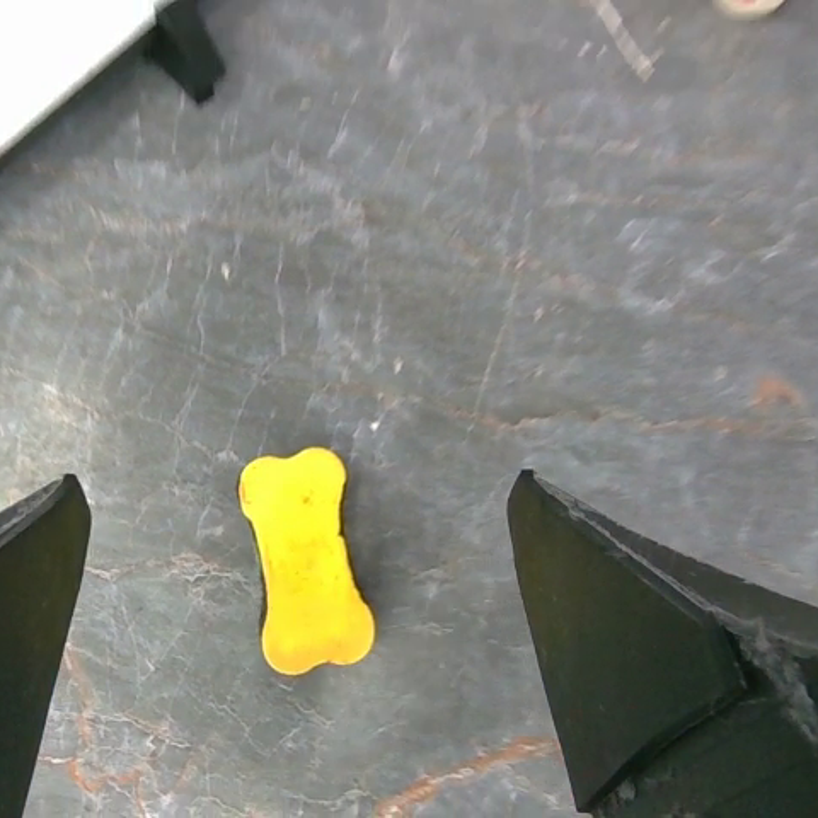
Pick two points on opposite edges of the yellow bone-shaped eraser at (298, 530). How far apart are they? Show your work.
Actual size ≈ 6.9 cm
Opposite edges: (285, 457), (323, 665)
Size in pixels = √((323 − 285)² + (665 − 457)²) = 211 px
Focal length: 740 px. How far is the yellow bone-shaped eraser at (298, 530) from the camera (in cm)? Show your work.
Distance from the camera = focal length × actual size / size in pixels = 740 × 6.9 / 211 = 24.2 cm
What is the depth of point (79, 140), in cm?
28.1
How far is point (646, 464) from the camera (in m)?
0.271
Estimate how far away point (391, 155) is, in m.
0.284
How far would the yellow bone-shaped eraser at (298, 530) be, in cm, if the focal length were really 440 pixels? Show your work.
Distance from the camera = focal length × actual size / size in pixels = 440 × 6.9 / 211 = 14.4 cm
